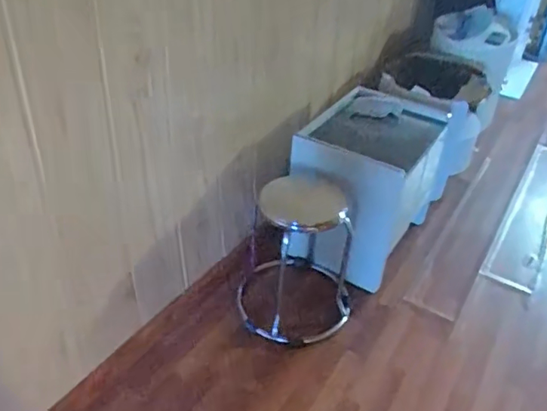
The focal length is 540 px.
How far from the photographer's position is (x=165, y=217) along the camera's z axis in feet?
5.592

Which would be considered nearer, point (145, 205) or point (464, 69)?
point (145, 205)

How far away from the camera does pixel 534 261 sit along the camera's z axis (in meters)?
2.005

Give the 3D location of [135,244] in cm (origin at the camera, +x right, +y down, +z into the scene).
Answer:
(-41.6, 11.7, 165.8)

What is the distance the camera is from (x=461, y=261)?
2.005 meters

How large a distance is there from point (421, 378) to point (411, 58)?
167.5 cm

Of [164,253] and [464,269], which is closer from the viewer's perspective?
[164,253]

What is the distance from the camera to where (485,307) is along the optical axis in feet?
5.943

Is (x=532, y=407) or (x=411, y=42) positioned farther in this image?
(x=411, y=42)

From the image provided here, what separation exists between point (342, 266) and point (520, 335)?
0.616 metres

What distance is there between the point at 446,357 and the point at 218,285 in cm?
76.1

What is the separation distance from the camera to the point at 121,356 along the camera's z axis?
1618mm

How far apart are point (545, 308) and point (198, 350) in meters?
1.189

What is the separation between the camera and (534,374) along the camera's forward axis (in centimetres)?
160.2

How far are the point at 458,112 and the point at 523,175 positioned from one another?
0.685m

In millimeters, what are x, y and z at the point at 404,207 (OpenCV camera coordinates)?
(435, 6, 1780)

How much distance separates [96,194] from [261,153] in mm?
508

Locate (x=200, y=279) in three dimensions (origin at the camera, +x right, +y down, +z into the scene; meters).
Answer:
(-0.236, 0.237, 1.762)

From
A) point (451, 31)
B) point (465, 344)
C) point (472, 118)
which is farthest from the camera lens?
point (451, 31)

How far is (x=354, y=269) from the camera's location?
1809mm

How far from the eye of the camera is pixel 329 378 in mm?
1560

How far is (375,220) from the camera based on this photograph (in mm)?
1730

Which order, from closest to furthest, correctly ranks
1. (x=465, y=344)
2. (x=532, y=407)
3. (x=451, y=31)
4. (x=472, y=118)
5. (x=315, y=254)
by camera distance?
(x=532, y=407) < (x=465, y=344) < (x=315, y=254) < (x=472, y=118) < (x=451, y=31)
